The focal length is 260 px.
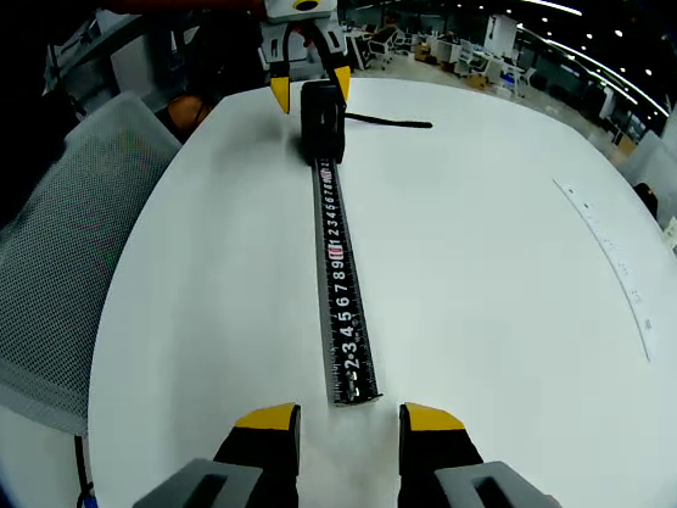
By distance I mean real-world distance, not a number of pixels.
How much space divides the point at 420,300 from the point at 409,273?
0.023m

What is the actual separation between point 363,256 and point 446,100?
0.475m

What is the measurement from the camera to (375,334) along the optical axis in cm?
15.7

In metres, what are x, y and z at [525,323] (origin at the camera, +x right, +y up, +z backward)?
(0.145, -0.050, -0.156)

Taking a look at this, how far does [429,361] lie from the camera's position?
14.5 centimetres

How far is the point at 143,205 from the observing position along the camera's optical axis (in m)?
0.282

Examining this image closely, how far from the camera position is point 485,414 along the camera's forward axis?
0.393 ft

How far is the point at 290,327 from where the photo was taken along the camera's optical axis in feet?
0.528

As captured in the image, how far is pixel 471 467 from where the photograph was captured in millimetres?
45

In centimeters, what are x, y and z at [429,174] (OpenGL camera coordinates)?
(9.8, 8.9, -26.3)

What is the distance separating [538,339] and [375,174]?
218 mm

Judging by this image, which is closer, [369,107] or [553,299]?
[553,299]

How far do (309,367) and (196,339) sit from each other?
8.4 cm

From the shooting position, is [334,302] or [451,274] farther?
[451,274]

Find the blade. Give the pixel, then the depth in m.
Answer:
(343, 297), 0.159 m

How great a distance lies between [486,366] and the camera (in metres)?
0.140

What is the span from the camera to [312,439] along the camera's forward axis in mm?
118

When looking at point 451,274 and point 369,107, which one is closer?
point 451,274
